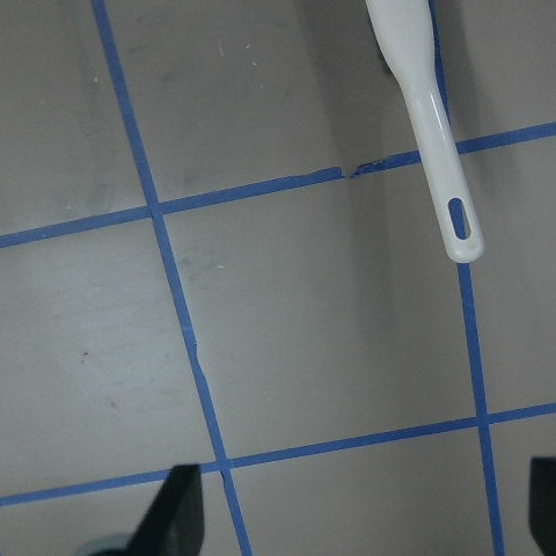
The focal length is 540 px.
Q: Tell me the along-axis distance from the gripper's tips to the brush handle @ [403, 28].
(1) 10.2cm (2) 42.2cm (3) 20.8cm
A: 3
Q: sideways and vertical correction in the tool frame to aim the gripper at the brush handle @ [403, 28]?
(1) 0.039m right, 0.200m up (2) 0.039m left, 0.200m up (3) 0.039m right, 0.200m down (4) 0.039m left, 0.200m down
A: 1
